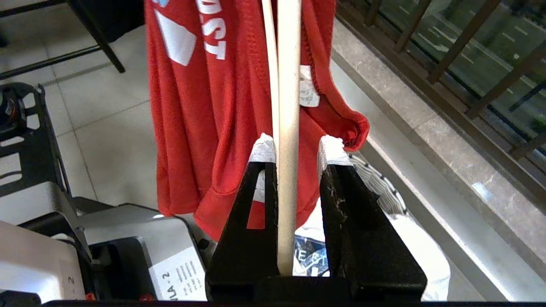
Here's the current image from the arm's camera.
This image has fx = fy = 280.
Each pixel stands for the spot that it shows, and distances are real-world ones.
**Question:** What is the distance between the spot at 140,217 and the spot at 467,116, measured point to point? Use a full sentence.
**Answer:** The actual distance between the spot at 140,217 and the spot at 467,116 is close to 81.0 centimeters.

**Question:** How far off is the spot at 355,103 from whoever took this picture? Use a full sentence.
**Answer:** The photo places the spot at 355,103 at a depth of 91.1 centimeters.

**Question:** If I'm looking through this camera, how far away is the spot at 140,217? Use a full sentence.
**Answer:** The photo places the spot at 140,217 at a depth of 61.1 centimeters.

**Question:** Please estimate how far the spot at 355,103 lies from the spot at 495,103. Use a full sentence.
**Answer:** The vector from the spot at 355,103 to the spot at 495,103 has a length of 37.2 centimeters.

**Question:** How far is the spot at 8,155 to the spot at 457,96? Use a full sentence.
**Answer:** The distance of the spot at 8,155 from the spot at 457,96 is about 94.8 centimeters.

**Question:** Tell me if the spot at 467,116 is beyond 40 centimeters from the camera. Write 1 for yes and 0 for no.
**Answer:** 1

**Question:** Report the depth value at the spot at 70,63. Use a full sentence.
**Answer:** From where the picture was taken, the spot at 70,63 is about 111.6 centimeters away.

